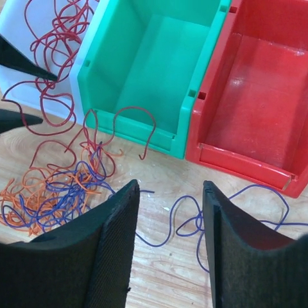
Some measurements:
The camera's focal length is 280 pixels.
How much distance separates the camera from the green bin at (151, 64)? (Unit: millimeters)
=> approx. 347mm
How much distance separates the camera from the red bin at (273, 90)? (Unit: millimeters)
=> approx. 304mm
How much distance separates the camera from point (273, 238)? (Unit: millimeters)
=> approx. 70mm
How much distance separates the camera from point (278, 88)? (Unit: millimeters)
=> approx. 303mm
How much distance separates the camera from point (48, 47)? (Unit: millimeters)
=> approx. 381mm
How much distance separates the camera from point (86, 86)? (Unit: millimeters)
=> approx. 283mm
